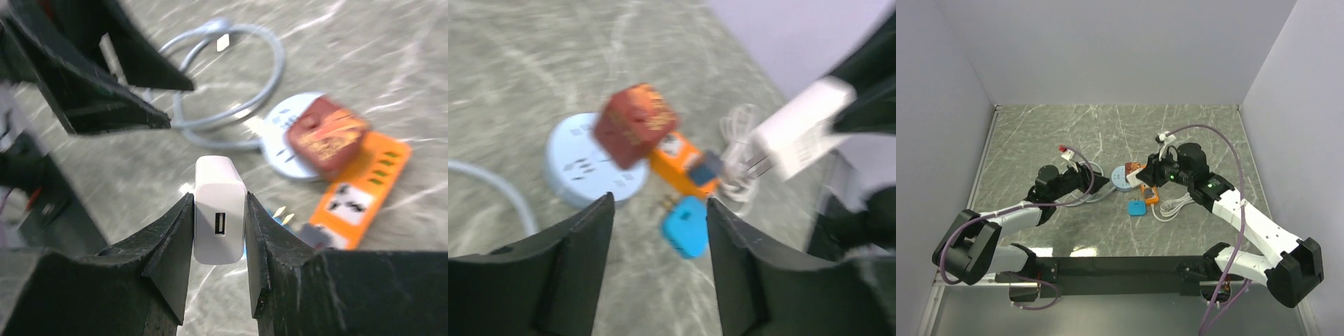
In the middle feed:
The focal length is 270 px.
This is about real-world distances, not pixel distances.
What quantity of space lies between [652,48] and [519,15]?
0.651 ft

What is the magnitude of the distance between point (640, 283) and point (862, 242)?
382mm

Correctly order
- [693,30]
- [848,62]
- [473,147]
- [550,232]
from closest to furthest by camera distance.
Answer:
[550,232] → [848,62] → [473,147] → [693,30]

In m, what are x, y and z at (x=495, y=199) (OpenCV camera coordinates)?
(-0.149, 0.026, 0.231)

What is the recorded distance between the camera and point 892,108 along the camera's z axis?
0.552 feet

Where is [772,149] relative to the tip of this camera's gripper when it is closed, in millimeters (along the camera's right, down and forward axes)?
(70, -30, 24)

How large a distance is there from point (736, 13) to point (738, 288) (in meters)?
0.724

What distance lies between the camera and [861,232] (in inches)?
17.14

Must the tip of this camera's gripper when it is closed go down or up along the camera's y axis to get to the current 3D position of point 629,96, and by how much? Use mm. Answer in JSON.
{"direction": "up", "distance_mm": 84}

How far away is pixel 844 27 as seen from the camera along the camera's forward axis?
1.848ft

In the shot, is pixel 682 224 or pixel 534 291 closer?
pixel 534 291

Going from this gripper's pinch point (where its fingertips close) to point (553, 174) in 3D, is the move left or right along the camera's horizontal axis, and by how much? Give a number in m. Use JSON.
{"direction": "left", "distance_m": 0.100}

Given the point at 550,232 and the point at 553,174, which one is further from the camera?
the point at 553,174

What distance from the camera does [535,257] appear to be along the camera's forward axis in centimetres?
6.6

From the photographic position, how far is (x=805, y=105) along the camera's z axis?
6.79 inches

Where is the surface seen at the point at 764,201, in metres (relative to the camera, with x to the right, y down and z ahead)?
(0.148, 0.050, 0.434)

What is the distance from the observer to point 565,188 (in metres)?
0.245

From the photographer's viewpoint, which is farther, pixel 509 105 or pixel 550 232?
pixel 509 105

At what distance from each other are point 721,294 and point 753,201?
1.084 feet

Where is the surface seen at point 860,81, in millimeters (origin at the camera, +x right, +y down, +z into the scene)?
(134, -62, 191)

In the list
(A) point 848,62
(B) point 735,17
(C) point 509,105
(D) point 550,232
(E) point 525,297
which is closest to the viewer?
(E) point 525,297

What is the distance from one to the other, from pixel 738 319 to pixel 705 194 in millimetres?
251

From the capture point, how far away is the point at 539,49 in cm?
32.7

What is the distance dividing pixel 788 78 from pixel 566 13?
51.9 cm

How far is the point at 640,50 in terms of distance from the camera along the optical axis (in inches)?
17.13

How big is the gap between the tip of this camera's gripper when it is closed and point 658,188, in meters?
0.182

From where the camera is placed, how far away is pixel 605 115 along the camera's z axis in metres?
0.245
